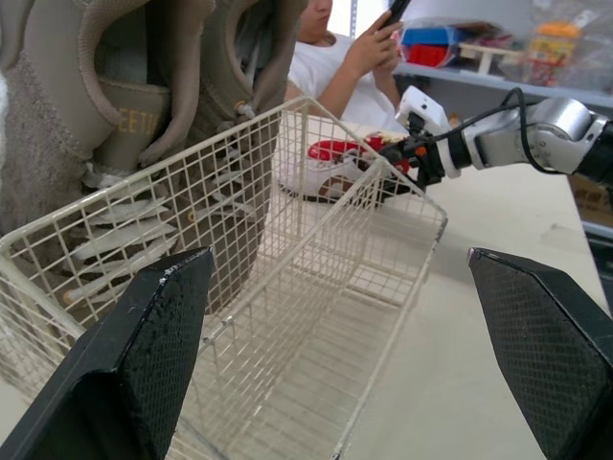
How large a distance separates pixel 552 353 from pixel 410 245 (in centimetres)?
39.4

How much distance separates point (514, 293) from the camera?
0.261 feet

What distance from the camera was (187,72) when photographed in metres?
0.176

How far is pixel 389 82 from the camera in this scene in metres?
1.057

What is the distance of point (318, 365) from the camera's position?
31.3cm

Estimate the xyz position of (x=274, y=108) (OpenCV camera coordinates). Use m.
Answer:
(-0.024, -0.086, 0.266)

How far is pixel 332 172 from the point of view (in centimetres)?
47.2

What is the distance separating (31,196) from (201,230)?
110mm

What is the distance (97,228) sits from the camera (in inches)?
7.28

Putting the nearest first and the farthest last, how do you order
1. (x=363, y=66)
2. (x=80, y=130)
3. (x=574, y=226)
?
(x=80, y=130) < (x=574, y=226) < (x=363, y=66)

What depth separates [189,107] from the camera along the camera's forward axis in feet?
0.591

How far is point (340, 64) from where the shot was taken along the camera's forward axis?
3.273 ft

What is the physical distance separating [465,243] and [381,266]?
0.124 meters

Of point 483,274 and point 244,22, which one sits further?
point 244,22

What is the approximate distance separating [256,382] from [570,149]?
1.169 ft

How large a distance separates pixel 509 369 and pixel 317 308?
0.945 ft

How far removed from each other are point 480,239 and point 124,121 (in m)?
0.436

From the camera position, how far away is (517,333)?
0.079 meters

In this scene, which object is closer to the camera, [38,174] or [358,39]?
[38,174]

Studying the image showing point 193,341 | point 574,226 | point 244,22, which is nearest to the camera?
point 193,341

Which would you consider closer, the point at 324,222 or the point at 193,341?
the point at 193,341

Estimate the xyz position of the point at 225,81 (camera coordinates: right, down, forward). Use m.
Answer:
(-0.048, -0.086, 0.218)

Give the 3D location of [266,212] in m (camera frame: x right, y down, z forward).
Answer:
(-0.035, -0.016, 0.320)
